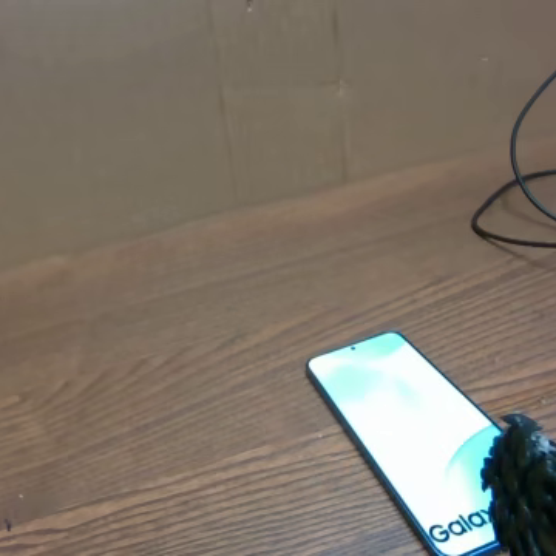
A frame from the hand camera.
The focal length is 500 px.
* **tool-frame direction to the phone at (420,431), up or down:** Down.
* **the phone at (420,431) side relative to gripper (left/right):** Right.
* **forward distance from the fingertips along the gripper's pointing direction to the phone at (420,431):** 15.1 centimeters.
